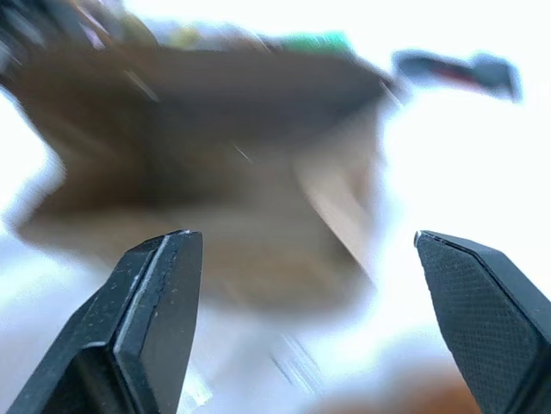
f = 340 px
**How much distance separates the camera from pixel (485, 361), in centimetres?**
approx. 6.9 cm

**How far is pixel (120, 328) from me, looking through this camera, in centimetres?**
approx. 5.7 cm

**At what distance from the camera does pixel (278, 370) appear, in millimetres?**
approx. 154 mm

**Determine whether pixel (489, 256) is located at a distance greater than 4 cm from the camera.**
yes

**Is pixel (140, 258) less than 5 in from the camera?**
yes

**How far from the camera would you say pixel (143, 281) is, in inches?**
approx. 2.6 in

